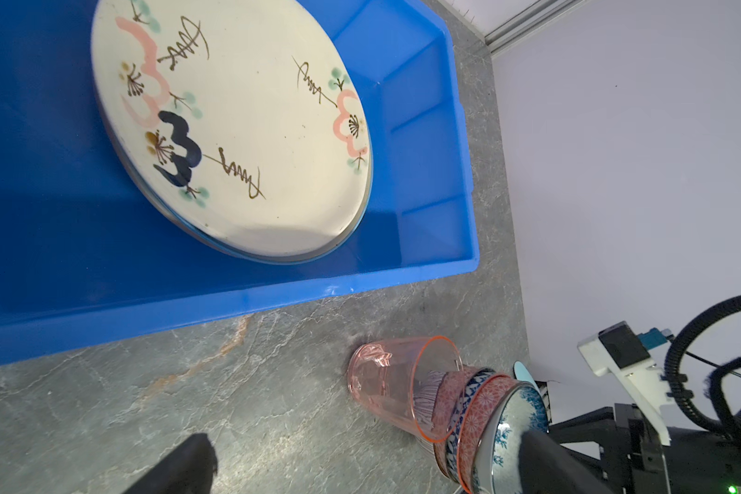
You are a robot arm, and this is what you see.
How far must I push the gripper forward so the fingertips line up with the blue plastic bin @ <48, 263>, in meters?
That'd be 0.100 m.
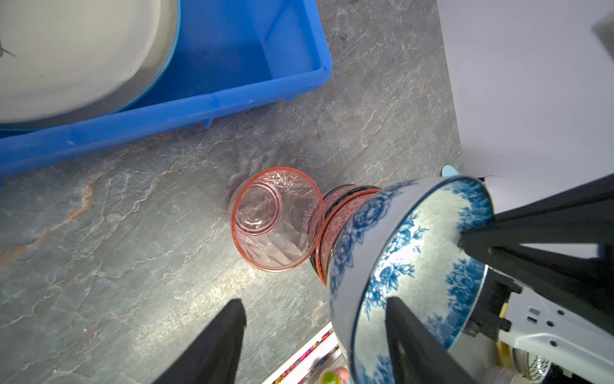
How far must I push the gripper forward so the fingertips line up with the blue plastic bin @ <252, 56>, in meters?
That'd be 0.225 m.
